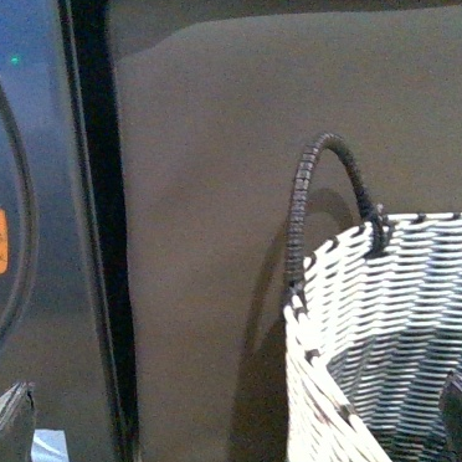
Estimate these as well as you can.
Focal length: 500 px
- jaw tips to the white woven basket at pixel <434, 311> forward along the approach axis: 31.0 cm.
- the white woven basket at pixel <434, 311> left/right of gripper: Right.
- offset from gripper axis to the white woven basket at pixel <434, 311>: Right: 22.5 cm, down: 18.9 cm.
